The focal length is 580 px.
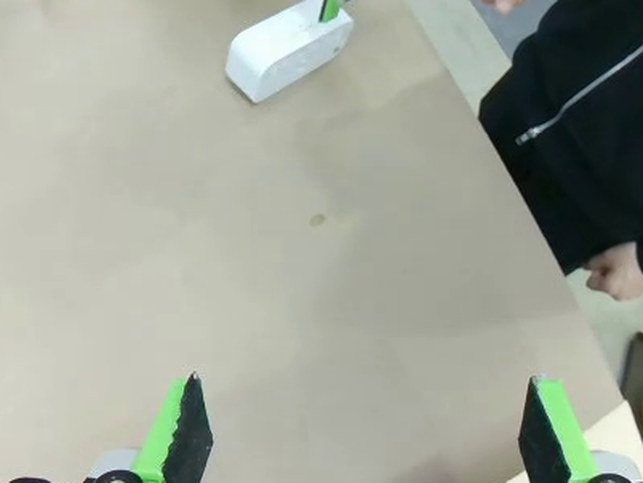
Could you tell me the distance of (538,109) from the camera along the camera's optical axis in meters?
0.701

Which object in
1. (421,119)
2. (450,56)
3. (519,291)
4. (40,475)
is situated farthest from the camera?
(450,56)

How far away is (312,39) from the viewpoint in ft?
1.827

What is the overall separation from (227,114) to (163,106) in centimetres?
6.7

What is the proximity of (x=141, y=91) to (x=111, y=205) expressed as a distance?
132 millimetres

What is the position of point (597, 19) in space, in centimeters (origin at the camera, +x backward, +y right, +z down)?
(-58.9, 32.1, -25.7)

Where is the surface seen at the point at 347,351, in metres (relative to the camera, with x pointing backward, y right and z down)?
(-0.514, 0.023, 0.098)

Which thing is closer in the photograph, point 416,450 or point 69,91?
point 416,450

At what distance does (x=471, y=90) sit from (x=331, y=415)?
162.5cm

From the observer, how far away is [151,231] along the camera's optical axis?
0.514m

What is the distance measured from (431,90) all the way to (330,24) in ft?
0.514

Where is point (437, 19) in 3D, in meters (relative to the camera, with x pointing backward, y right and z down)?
(-1.982, 0.422, -0.807)

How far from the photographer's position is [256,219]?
543 millimetres

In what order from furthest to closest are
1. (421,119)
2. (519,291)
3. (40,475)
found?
(421,119)
(519,291)
(40,475)

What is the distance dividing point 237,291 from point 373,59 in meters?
0.324

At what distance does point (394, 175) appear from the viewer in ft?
1.963

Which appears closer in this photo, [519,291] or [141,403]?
[141,403]

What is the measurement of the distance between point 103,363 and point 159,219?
0.465ft

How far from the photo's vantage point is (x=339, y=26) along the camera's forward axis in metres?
0.575

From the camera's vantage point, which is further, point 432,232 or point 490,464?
point 432,232

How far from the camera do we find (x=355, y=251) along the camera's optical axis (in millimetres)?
555

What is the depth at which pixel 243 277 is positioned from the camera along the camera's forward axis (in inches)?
20.40

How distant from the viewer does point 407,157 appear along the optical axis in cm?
61.1
